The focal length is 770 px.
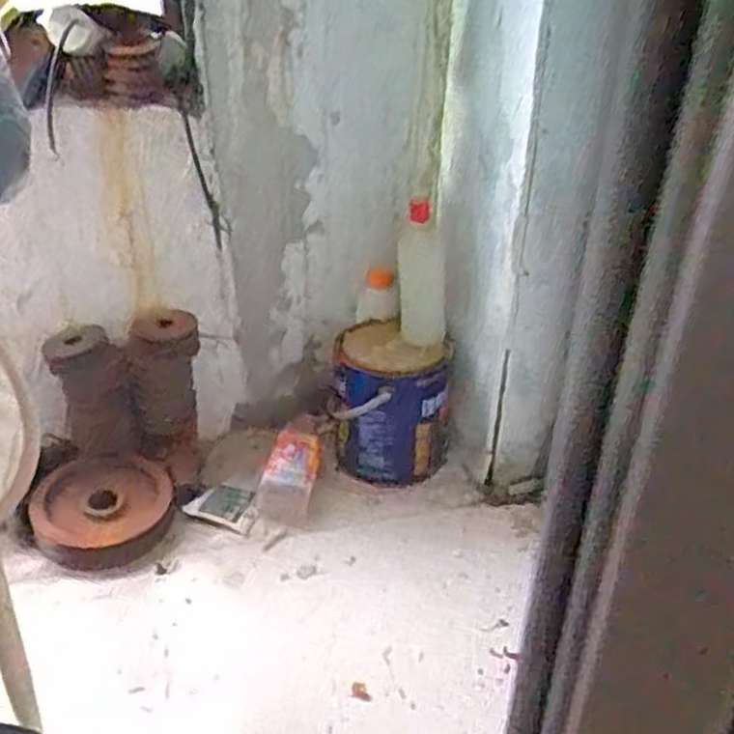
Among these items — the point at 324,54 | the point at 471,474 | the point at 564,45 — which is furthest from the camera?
the point at 471,474

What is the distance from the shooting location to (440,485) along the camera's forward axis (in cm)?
107.3

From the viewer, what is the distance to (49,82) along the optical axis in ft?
2.91

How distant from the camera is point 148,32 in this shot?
0.90 m

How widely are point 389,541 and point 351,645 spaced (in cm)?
16.5

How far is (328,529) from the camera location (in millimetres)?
984

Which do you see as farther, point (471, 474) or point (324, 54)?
point (471, 474)

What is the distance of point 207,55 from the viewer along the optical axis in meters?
0.93

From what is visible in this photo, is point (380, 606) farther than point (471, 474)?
No

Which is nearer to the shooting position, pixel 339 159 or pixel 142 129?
pixel 142 129

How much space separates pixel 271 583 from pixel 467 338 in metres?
0.41

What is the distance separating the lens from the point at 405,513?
1.03 meters

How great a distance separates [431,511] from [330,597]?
0.674 feet

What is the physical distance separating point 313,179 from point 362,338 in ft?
0.73

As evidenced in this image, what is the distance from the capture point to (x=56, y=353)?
99.8cm

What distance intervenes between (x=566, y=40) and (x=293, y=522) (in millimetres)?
659

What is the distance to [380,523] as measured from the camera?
100.1 cm

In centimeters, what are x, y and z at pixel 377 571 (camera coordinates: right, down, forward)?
(1.2, 24.6, 93.1)

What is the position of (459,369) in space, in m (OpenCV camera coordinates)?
(0.127, 0.003, 1.064)

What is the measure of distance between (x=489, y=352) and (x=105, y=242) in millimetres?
520

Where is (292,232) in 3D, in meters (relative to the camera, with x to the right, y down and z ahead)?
(-0.102, -0.184, 1.055)

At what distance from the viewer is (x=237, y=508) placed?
100.3cm

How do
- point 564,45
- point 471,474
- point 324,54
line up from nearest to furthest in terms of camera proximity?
point 564,45
point 324,54
point 471,474
